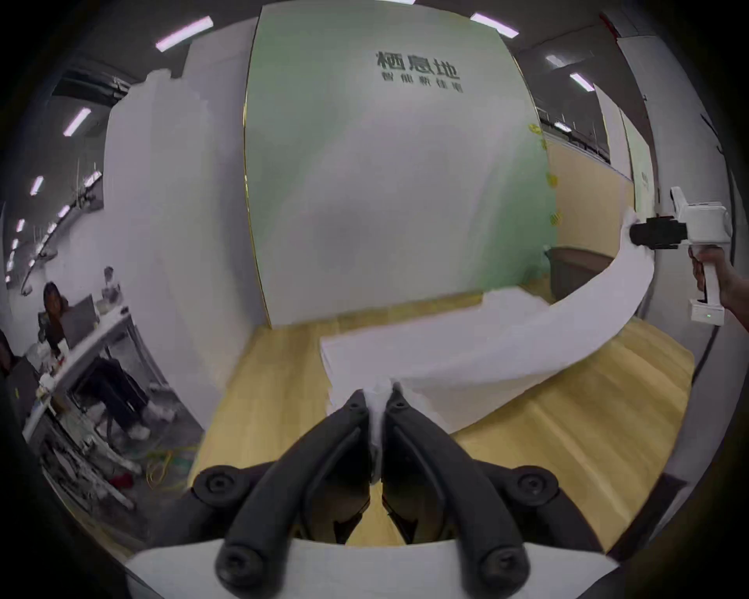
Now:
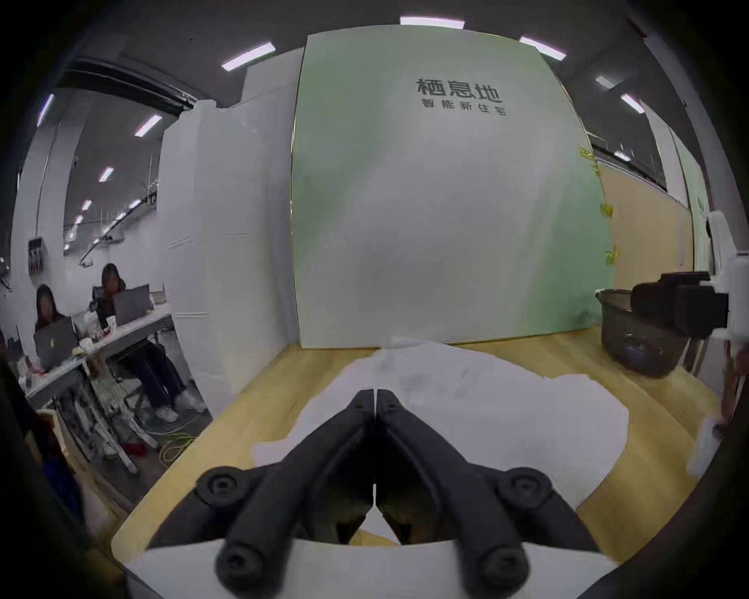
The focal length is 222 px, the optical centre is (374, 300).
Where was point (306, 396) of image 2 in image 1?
[294, 374]
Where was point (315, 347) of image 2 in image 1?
[285, 324]
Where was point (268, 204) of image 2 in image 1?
[222, 181]
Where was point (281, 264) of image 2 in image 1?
[239, 243]
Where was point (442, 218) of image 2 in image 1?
[401, 188]
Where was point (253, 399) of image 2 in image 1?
[241, 390]
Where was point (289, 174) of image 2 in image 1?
[242, 148]
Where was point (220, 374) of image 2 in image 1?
[201, 372]
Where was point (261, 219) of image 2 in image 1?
[217, 198]
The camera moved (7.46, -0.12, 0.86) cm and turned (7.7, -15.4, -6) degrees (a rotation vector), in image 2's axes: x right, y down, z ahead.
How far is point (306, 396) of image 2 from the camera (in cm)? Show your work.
Same point in image 1: (294, 374)
Lens distortion: too large to triangulate
Depth ≈ 41.8 cm
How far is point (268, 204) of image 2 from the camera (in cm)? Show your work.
Same point in image 1: (222, 181)
Lens distortion: too large to triangulate
Depth ≈ 56.1 cm
